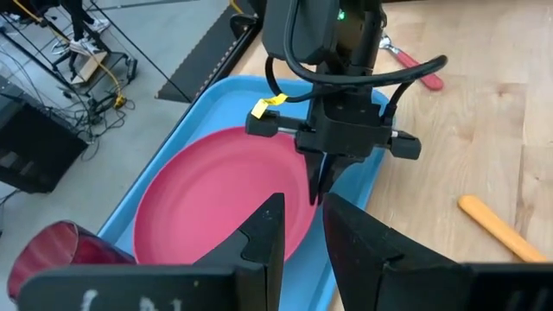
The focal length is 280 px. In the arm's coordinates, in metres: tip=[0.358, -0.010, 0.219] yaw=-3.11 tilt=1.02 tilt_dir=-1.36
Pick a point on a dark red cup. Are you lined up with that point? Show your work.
Dark red cup: at (64, 245)
Where the gripper would land if lowered vertically: (353, 305)
Gap right in the picture ≈ -0.321 m
Gap up in the picture ≈ 0.066 m
Picture right, in the arm's axes = (cos(yaw), sin(yaw)) = (cos(-3.11), sin(-3.11)) = (-1.000, -0.032)
Picture up, in the arm's axes = (-sin(yaw), cos(yaw)) = (0.032, -1.000)
Move = gap right × picture right + gap up × picture up = -0.321 × (-1.000, -0.032) + 0.066 × (0.032, -1.000) = (0.323, -0.056) m
Goal = tip + move = (0.358, -0.010) + (0.323, -0.056) = (0.681, -0.066) m
Length of the move = √(0.323² + (-0.056)²) = 0.328 m
Lined up (within 0.02 m)? 0.328 ≥ 0.02, so no
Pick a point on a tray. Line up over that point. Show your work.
Tray: at (218, 112)
Where the gripper would land if lowered vertically: (353, 305)
Gap right in the picture ≈ -0.196 m
Gap up in the picture ≈ 0.334 m
Picture right, in the arm's axes = (cos(yaw), sin(yaw)) = (cos(-3.11), sin(-3.11)) = (-1.000, -0.032)
Picture up, in the arm's axes = (-sin(yaw), cos(yaw)) = (0.032, -1.000)
Move = gap right × picture right + gap up × picture up = -0.196 × (-1.000, -0.032) + 0.334 × (0.032, -1.000) = (0.207, -0.328) m
Goal = tip + move = (0.358, -0.010) + (0.207, -0.328) = (0.565, -0.338) m
Length of the move = √(0.207² + (-0.328)²) = 0.388 m
Lined up before the move (within 0.02 m)? 0.388 ≥ 0.02, so no
